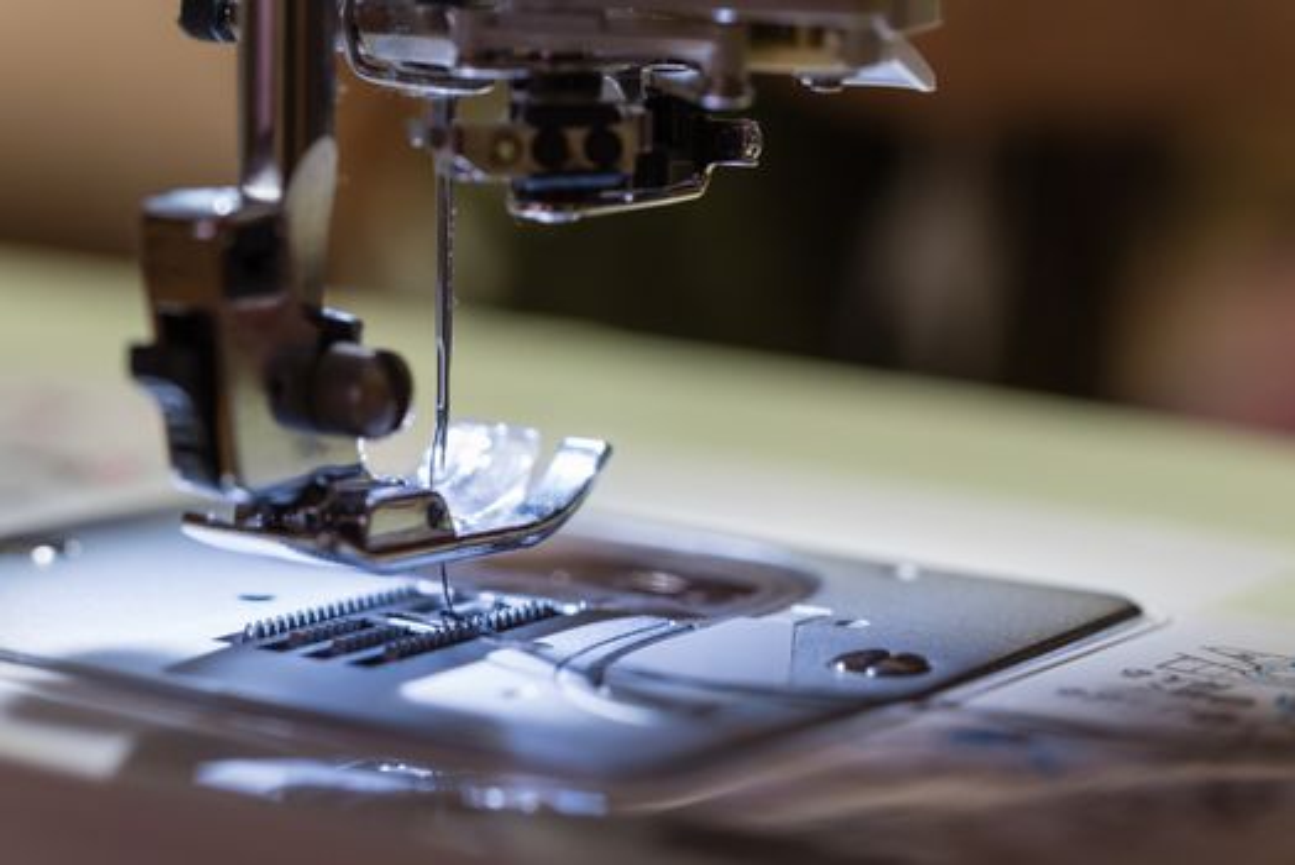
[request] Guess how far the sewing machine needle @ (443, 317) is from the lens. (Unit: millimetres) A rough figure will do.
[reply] 261 millimetres
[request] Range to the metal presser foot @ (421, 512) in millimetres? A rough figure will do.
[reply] 252 millimetres
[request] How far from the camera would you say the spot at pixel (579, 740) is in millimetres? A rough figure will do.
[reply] 234 millimetres
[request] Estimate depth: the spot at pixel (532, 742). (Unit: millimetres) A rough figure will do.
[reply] 234 millimetres
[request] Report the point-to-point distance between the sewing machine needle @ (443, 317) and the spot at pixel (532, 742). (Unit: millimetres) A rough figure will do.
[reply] 38 millimetres
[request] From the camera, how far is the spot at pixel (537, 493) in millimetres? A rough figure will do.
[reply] 267 millimetres
